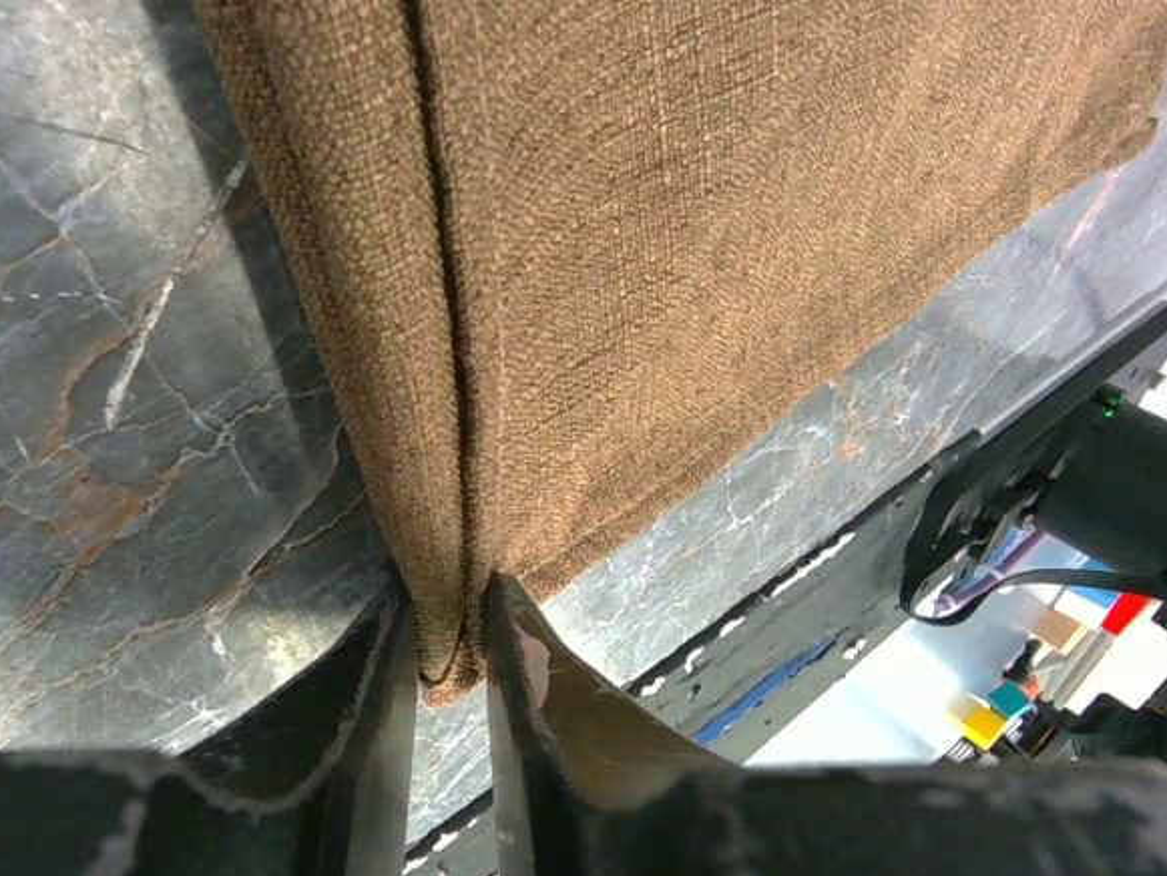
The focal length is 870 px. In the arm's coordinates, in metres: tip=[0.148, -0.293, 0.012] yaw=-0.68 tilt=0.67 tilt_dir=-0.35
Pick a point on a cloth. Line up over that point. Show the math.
Cloth: pixel (629, 199)
Going straight down, the gripper lands at: (446, 593)
Error right in the picture ~ 0.031 m
Error up in the picture ~ 0.062 m
Picture right, in the arm's axes = (cos(yaw), sin(yaw)) = (cos(-0.68), sin(-0.68)) = (0.778, -0.629)
Picture up, in the arm's axes = (-sin(yaw), cos(yaw)) = (0.629, 0.778)
Move = error right * picture right + error up * picture up = 0.031 * (0.778, -0.629) + 0.062 * (0.629, 0.778) = (0.063, 0.029) m
Goal = tip + move = (0.148, -0.293) + (0.063, 0.029) = (0.211, -0.264) m
Length of the move = sqrt(0.063**2 + 0.029**2) = 0.069 m
Already lined up (within 0.02 m)? 0.069 >= 0.02, so no
